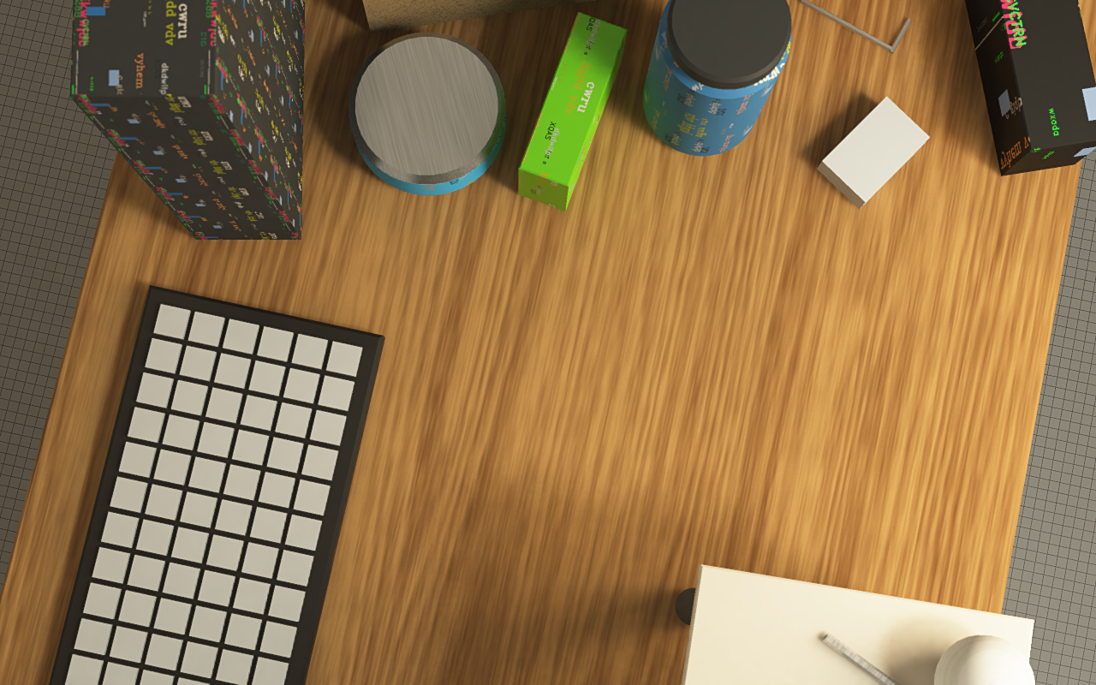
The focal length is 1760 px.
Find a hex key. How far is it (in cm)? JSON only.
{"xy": [859, 31], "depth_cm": 99.3}
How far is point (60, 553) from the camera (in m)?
0.94
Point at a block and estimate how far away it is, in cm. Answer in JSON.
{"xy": [872, 152], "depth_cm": 96.7}
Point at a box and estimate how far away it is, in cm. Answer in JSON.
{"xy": [571, 111], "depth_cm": 92.3}
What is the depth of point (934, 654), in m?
0.79
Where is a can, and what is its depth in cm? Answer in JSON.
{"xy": [427, 113], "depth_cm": 94.8}
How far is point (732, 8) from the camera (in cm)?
85.2
